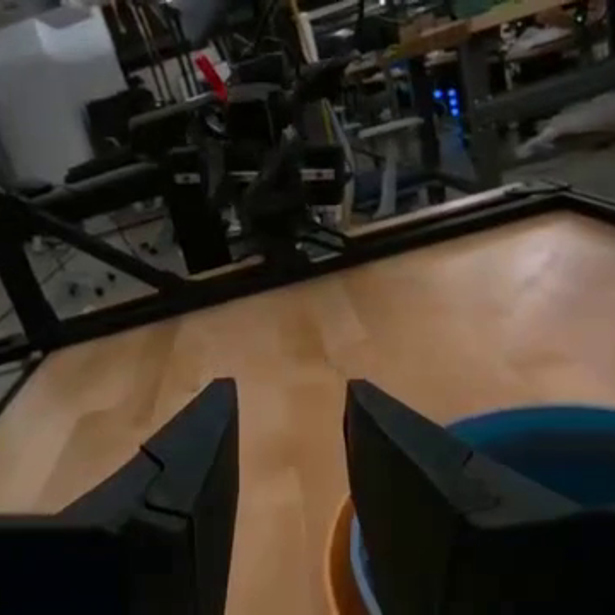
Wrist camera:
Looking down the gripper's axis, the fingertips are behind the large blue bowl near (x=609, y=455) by 10.7 cm.
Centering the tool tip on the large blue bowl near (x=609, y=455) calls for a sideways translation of 15.4 cm right.
